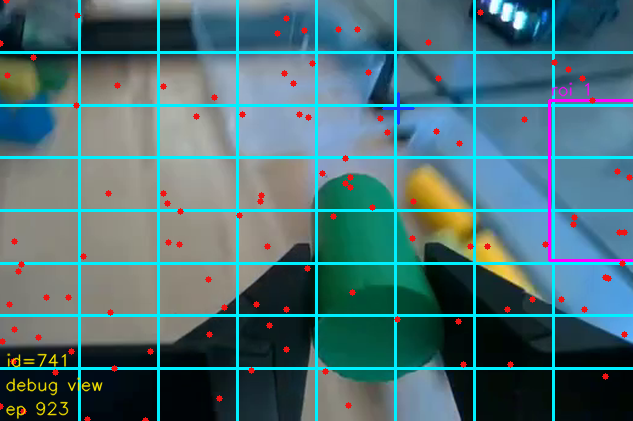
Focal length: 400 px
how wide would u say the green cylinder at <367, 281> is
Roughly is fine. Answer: ~24 mm
